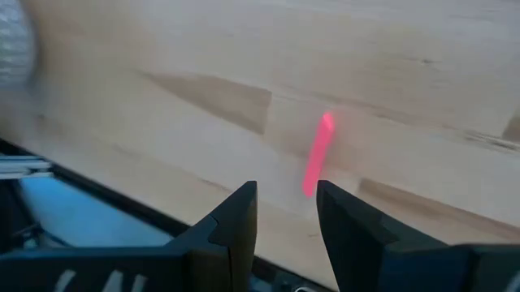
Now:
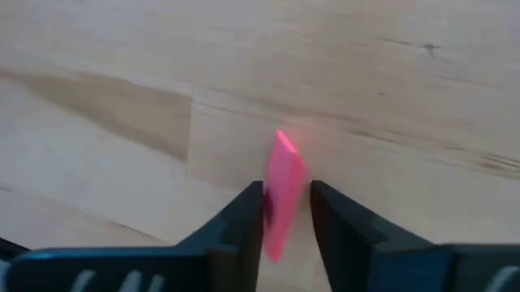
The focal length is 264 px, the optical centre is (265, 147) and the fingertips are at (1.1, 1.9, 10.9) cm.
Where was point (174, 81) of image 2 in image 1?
[261, 81]
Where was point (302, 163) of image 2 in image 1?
[338, 135]
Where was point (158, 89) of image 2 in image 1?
[250, 86]
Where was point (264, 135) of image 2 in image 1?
[316, 116]
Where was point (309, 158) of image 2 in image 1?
[344, 131]
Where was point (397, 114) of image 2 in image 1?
[406, 103]
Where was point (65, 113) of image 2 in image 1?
[183, 102]
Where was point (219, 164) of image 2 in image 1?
[285, 136]
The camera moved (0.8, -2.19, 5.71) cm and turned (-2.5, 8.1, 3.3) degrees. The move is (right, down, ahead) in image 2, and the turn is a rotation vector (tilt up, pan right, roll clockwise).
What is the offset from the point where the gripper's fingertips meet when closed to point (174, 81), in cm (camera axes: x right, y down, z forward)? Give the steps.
In image 1: (261, 81)
Lens distortion: small
Without the rotation = (261, 81) rotated by (2.5, -8.1, -3.3) degrees = (219, 69)
Disparity in x = 219 − 174 = 45 px
Pixels from centre = 219 − 265 = -46 px
Depth = (focal length × move right − pixels from centre × move ahead) / disparity = (264 × 0.8 − (-46) × 5.71) / 45 = (211.2 − (-262.66)) / 45 = 473.86 / 45 = 10.5 cm
Right of the camera = (x − centre x) × depth / focal length = (174 − 265) × 10.5 / 264 = -3.6 cm
Down from the camera = (y − centre y) × depth / focal length = (81 − 147) × 10.5 / 264 = -2.6 cm
From the fingertips = (right, down, depth) − fingertips = (-3.6, -2.6, 10.5) − (1.1, 1.9, 10.9) = (-4.7, -4.5, -0.4) cm
Would closing now pinch that exact spot? no
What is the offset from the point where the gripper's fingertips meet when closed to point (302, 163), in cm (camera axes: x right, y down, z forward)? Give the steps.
In image 1: (338, 135)
Lens distortion: small
Without the rotation = (338, 135) rotated by (2.5, -8.1, -3.3) degrees = (298, 121)
Disparity in y = 121 − 163 = -42 px
Pixels from centre = 121 − 147 = -26 px
Depth = (focal length × move down − pixels from centre × move ahead) / disparity = (264 × (-2.19) − (-26) × 5.71) / (-42) = (-578.16 − (-148.46)) / (-42) = -429.7 / (-42) = 10.2 cm
Right of the camera = (x − centre x) × depth / focal length = (302 − 265) × 10.2 / 264 = 1.4 cm
Down from the camera = (y − centre y) × depth / focal length = (163 − 147) × 10.2 / 264 = 0.6 cm
From the fingertips = (right, down, depth) − fingertips = (1.4, 0.6, 10.2) − (1.1, 1.9, 10.9) = (0.3, -1.3, -0.7) cm
Would closing now pinch that exact spot? maybe
